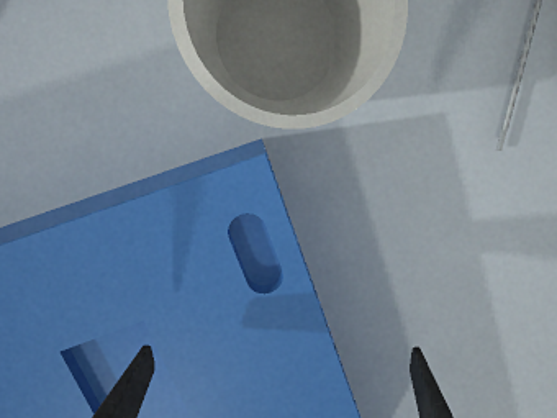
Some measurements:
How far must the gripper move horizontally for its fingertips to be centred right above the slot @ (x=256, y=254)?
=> 0.027m
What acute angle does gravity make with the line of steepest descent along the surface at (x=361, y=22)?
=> 3 degrees
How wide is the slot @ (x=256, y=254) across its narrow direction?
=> 0.014m
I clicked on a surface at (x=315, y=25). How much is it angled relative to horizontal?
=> 0 degrees
